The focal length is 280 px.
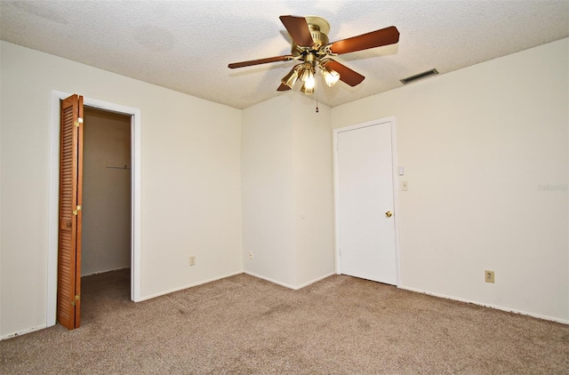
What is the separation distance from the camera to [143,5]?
1.88 metres

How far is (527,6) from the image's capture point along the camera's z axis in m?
1.95

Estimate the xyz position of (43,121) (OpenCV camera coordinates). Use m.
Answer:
(-2.12, -0.58, 2.49)

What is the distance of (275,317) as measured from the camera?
8.54 feet

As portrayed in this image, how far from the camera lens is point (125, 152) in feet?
14.9

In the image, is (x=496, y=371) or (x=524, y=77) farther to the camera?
(x=524, y=77)

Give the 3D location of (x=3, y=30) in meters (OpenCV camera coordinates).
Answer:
(-2.15, -1.20, 2.17)

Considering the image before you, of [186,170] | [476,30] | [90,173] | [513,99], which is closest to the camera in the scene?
[476,30]

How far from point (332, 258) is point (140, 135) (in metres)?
2.88

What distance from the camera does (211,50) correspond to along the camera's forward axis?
8.05 ft

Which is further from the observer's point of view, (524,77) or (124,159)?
(124,159)

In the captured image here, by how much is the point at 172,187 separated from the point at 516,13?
3.50 meters

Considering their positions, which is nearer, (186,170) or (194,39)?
(194,39)

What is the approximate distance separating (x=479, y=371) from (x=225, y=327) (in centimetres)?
185

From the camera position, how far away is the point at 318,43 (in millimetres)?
1898

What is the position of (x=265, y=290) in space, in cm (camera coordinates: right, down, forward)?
(-22, 121, 333)

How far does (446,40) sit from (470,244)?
1.94m

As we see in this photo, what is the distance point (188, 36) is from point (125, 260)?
367 cm

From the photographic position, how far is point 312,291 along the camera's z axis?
130 inches

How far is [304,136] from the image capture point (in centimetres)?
362

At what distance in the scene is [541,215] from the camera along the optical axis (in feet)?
8.16

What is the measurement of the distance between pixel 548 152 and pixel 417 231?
135cm

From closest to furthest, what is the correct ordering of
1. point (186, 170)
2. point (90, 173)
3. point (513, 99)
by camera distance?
1. point (513, 99)
2. point (186, 170)
3. point (90, 173)
